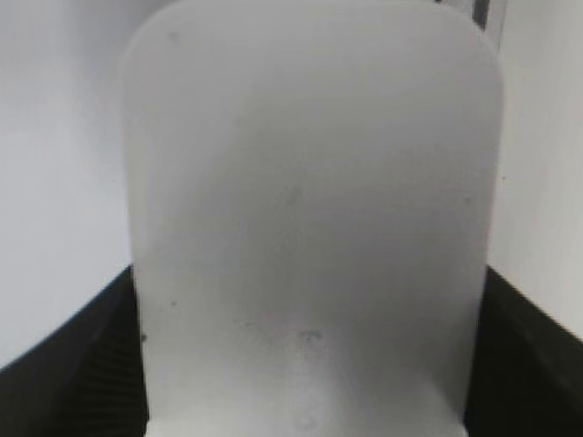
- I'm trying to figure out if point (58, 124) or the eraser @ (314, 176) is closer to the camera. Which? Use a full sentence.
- Between point (58, 124) and the eraser @ (314, 176), the one more in the foreground is the eraser @ (314, 176).
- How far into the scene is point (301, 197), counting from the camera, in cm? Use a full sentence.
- From the viewpoint of this photo, point (301, 197) is 9.5 centimeters away.
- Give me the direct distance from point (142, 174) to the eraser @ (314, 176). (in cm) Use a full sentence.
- The distance from point (142, 174) to the eraser @ (314, 176) is 2.9 centimeters.
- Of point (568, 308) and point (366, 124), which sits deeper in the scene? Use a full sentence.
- In terms of distance to the camera, between point (568, 308) and point (366, 124) the larger belongs to point (568, 308).
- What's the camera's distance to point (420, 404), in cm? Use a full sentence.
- The distance between the lens and point (420, 404) is 10.8 centimeters.
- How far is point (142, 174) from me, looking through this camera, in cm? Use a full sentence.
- The distance between the lens and point (142, 174) is 9.6 centimeters.
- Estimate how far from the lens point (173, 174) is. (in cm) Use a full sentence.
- Point (173, 174) has a depth from the camera of 9.5 centimeters.
